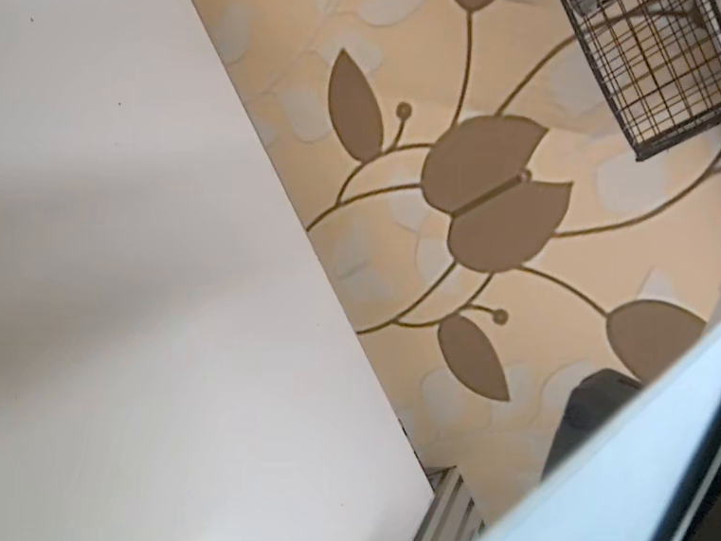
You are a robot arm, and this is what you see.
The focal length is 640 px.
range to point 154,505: 14.6 inches
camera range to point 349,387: 24.1 inches
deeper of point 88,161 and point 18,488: point 88,161
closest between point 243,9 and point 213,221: point 213,221
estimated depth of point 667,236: 24.4 inches
